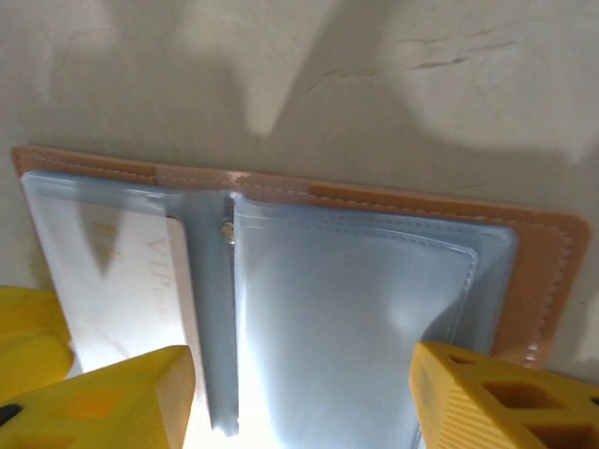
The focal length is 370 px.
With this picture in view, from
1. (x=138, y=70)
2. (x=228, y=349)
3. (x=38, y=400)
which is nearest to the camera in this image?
(x=38, y=400)

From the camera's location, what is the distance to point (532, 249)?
0.078 meters

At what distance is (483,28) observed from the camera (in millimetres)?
66

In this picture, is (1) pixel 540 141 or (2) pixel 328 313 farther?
(2) pixel 328 313

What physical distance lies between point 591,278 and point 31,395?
4.50 inches

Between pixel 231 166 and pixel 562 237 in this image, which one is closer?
pixel 562 237

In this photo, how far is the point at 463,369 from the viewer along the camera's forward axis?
0.241 ft

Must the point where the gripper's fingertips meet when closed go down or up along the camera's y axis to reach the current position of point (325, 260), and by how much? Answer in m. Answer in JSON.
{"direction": "up", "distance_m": 0.027}

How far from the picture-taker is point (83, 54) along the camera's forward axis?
9.8 centimetres

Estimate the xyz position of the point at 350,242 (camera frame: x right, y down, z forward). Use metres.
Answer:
(0.013, 0.004, 0.088)

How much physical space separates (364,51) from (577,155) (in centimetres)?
4.6

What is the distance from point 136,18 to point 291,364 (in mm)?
100

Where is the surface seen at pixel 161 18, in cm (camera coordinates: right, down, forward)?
(-3.2, -4.9, 8.6)

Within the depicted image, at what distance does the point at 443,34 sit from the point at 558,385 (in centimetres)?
6.9

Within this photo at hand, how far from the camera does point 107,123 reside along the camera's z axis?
104 millimetres

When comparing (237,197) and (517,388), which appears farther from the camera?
(237,197)

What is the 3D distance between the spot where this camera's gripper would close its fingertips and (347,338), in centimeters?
1.4

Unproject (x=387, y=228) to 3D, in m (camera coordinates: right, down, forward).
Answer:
(0.021, 0.001, 0.085)

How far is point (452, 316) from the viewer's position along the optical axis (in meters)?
0.087

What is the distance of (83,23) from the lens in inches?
3.69

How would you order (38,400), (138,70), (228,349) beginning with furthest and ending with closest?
(228,349) → (138,70) → (38,400)

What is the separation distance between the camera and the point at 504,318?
8.6 centimetres

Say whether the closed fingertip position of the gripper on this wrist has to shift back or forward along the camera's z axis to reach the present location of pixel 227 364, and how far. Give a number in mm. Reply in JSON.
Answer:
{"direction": "forward", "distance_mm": 25}

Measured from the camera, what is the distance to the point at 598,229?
0.074m

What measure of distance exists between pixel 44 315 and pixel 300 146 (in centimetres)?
11.7

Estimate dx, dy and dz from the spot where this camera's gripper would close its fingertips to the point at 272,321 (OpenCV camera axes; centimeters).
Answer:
(-0.8, -0.8, 1.0)

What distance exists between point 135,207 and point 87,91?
36 mm
